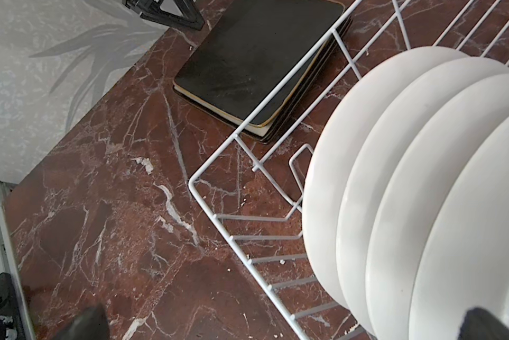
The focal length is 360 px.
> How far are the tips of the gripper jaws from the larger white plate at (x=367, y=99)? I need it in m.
~0.152 m.
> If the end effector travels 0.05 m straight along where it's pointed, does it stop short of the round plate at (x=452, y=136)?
Yes.
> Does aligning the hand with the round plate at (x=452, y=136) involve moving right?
Yes.
